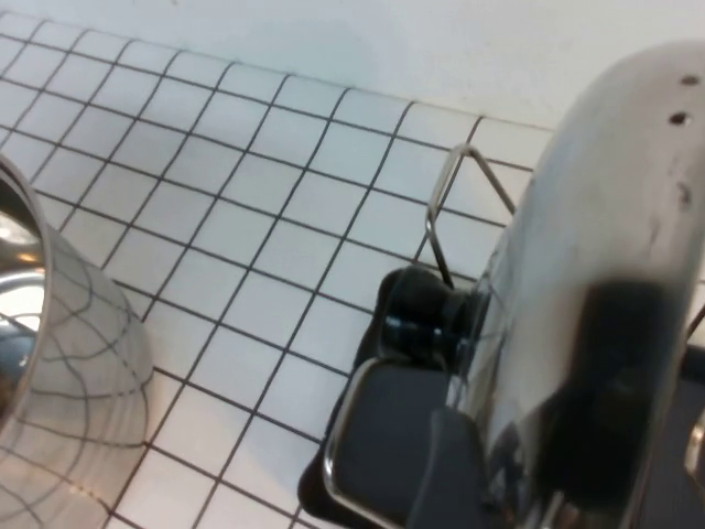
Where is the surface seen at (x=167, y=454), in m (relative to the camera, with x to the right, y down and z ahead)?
(-0.104, 0.100, 0.384)

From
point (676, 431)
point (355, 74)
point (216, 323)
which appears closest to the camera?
point (676, 431)

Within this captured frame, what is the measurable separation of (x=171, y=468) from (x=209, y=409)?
38 millimetres

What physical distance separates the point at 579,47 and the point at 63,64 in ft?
1.328

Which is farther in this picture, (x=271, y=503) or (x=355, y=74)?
(x=355, y=74)

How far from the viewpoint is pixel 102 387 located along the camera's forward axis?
33.3 cm

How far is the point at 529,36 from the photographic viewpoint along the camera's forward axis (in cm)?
37.5

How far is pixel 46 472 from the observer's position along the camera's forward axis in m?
0.302

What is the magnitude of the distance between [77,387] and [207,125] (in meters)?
0.243

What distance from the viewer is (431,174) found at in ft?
1.426

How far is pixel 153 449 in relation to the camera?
38.7 centimetres

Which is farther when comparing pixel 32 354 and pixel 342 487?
pixel 342 487

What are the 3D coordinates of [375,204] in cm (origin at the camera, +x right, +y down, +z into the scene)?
(1.6, -4.9, 43.5)

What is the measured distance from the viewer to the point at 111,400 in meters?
0.343

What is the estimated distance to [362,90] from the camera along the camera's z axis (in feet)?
1.565

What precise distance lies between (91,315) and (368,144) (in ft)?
0.711

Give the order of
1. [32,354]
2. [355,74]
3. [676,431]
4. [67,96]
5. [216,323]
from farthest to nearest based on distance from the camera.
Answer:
[67,96] > [355,74] > [216,323] > [676,431] > [32,354]

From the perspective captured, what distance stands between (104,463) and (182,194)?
195 mm

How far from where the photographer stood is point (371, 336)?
1.245 ft

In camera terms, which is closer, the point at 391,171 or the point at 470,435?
the point at 470,435

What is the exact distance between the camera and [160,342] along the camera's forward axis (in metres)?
0.417

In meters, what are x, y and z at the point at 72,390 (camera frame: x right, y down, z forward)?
(-0.126, 0.050, 0.305)

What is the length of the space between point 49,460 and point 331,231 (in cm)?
21.1
